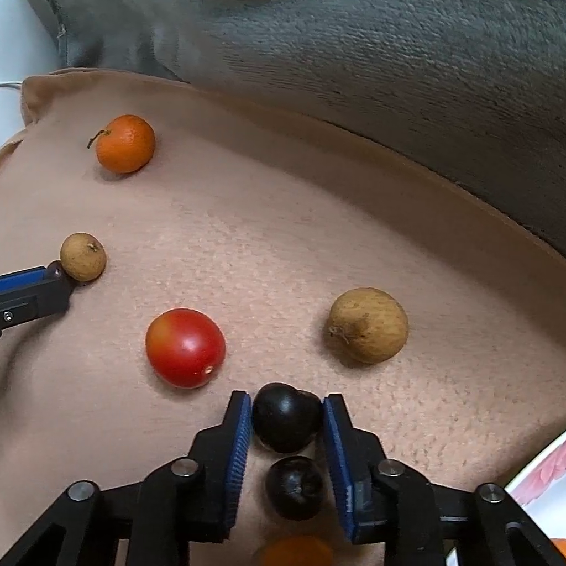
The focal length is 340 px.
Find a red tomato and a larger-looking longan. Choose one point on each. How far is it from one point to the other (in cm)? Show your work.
Red tomato: pixel (185, 348), depth ≈ 12.1 cm
Larger-looking longan: pixel (369, 326), depth ≈ 11.3 cm
Gap across the image ≈ 6.5 cm
Depth gap = 12.1 − 11.3 = 0.8 cm
Total distance = √(gap across the image² + depth gap²) = √(6.5² + 0.8²) = 6.5 cm
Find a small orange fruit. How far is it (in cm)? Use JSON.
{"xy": [297, 562], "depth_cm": 10.2}
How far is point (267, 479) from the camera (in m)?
0.116
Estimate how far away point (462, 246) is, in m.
0.131
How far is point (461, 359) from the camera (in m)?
0.123
